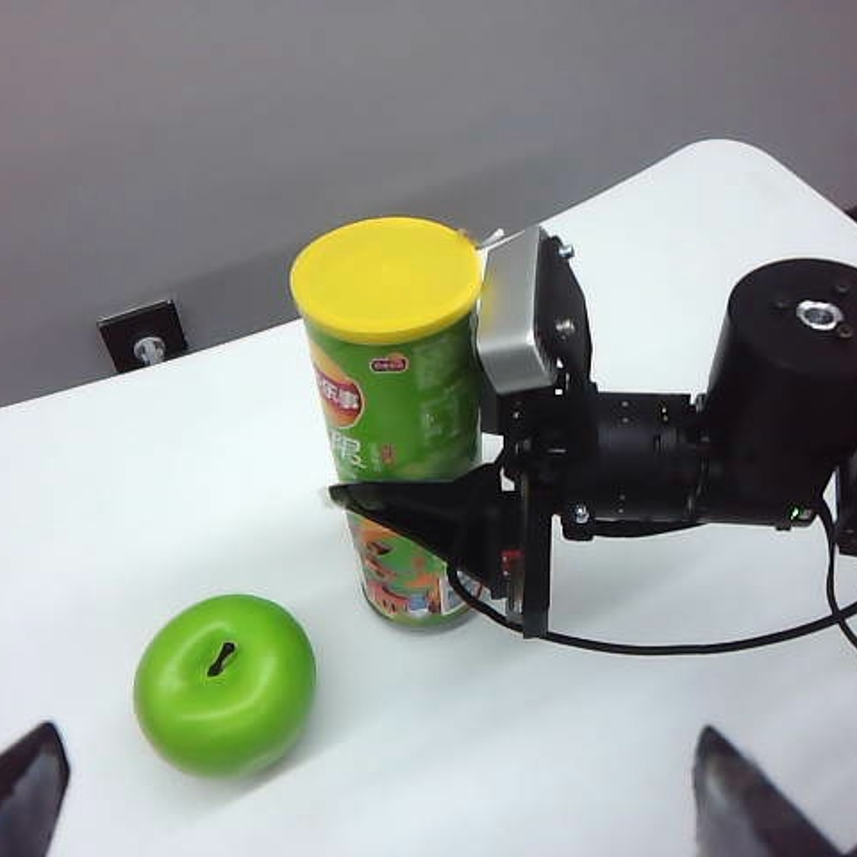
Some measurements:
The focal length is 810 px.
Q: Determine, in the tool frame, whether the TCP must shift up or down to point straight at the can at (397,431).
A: Down.
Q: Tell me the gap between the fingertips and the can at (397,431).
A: 224 mm.
